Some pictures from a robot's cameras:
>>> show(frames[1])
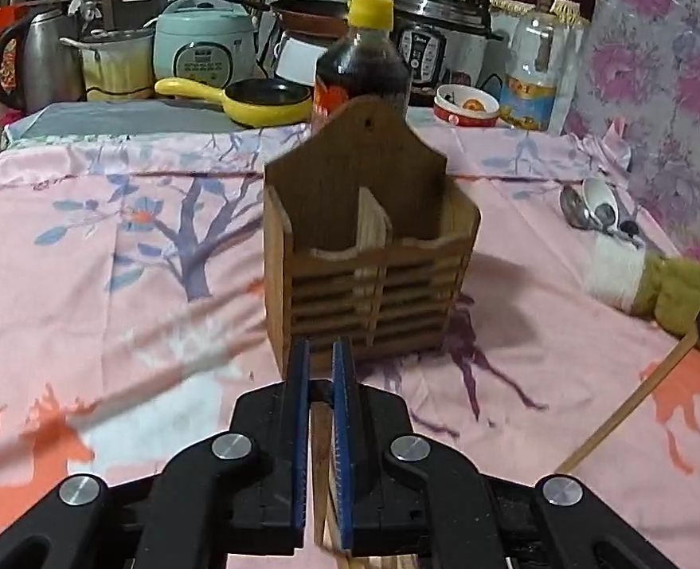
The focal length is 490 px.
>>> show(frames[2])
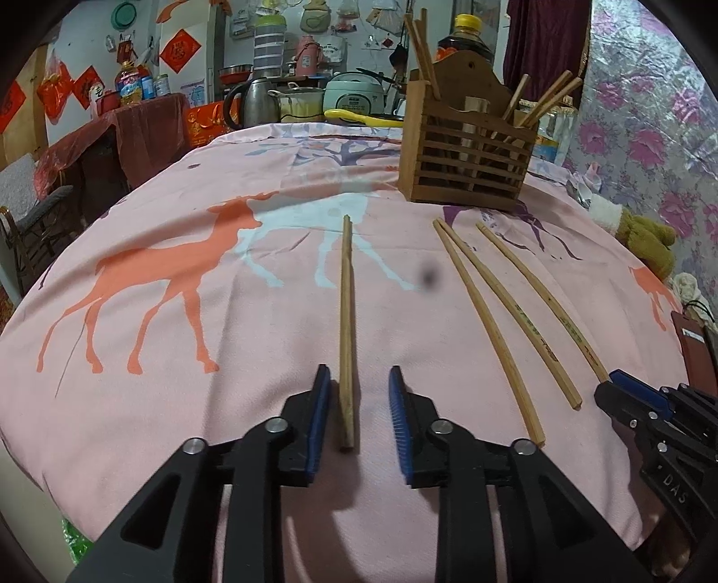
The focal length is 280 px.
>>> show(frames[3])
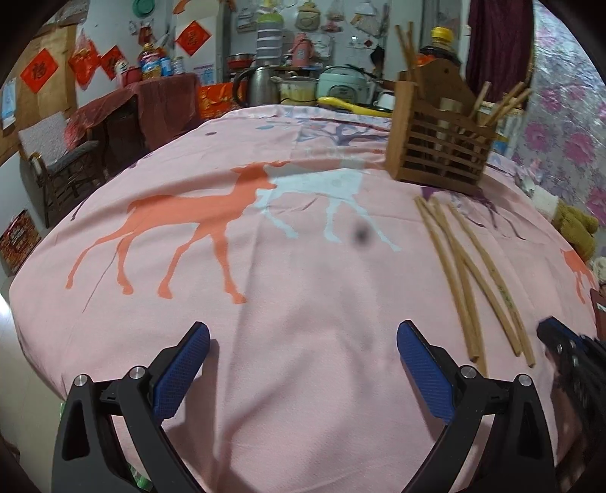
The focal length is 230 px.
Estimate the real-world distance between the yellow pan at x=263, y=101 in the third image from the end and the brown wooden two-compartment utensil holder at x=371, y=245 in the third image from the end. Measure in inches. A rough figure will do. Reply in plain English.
~21 in
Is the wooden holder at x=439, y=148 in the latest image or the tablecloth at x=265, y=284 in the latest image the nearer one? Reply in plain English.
Going with the tablecloth.
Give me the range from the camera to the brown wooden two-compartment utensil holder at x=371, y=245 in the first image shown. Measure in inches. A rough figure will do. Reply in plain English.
It's about 13 in away.
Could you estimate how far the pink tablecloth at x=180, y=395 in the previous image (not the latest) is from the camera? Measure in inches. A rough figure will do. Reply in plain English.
Somewhere near 4 in.
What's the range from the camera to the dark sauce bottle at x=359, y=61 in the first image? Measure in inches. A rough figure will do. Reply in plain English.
I'd estimate 13 in.
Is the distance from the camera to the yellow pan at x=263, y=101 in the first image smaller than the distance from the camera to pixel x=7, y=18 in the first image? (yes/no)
yes
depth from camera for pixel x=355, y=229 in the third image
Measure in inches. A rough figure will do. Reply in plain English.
Somewhere near 8 in.
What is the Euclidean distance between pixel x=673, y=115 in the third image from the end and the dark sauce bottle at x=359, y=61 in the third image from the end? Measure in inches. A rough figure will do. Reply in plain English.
It's about 23 in.
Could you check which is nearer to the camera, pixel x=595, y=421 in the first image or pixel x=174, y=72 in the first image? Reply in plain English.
Pixel x=595, y=421 in the first image, it seems.
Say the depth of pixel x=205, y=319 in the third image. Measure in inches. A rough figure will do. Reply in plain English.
5 in or so.
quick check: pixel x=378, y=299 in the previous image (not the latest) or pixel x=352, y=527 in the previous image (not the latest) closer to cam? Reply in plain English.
Pixel x=352, y=527 in the previous image (not the latest), I think.
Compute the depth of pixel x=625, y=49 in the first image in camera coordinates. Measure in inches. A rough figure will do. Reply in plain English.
Looks like 26 in.
